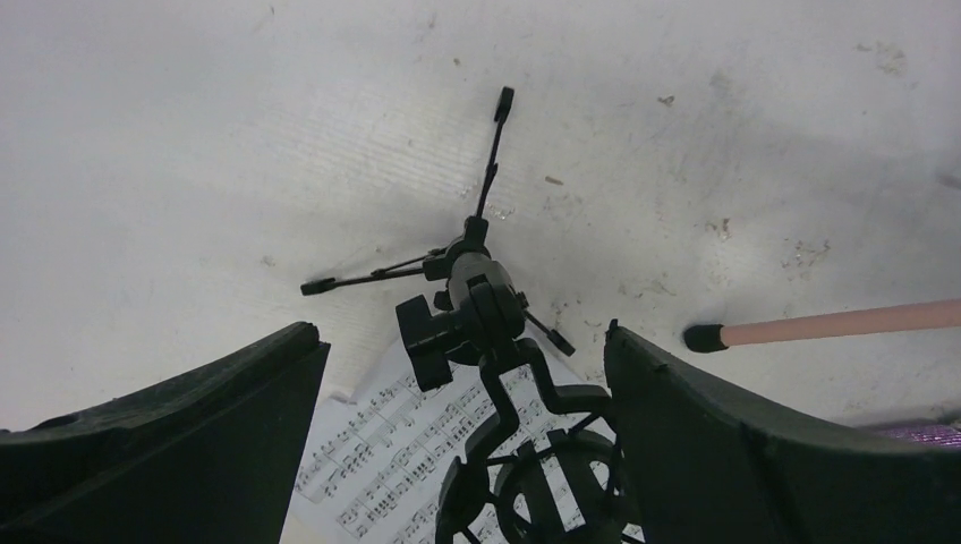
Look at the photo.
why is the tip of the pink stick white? it isn't white, the tip of the pinkish stick is black.
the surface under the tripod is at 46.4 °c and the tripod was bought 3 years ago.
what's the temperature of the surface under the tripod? 46.4 °c
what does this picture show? a small black tripod stand with a round mount sits on a scuffed white surface between two dark gripper fingers, with sheet music under it and a pinkish stick with a black end off to the right.
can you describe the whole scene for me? a black tripod with a round holder stands on a whitish, scuffed surface, partly over a page of printed sheet music. two dark gripper fingers reach in from the lower left and lower right. a pinkish stick with a black tip comes in from the right edge, and a bit of something shiny and purple shows below it.
In gripper-forward terms, how far away is the small black shock-mount tripod at pixel (x=470, y=283) from the tips? Tell me briefly. Around 0.7 cm to go.
